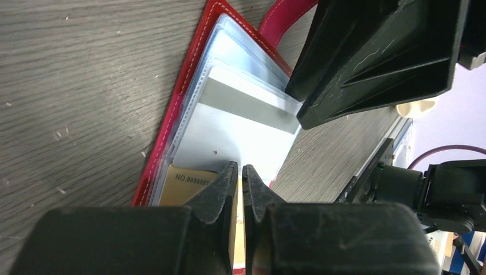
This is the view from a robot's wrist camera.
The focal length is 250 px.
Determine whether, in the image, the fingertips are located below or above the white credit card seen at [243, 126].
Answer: Below
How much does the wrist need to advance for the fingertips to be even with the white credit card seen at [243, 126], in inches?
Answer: 0.7 in
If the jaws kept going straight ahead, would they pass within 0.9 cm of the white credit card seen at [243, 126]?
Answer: No
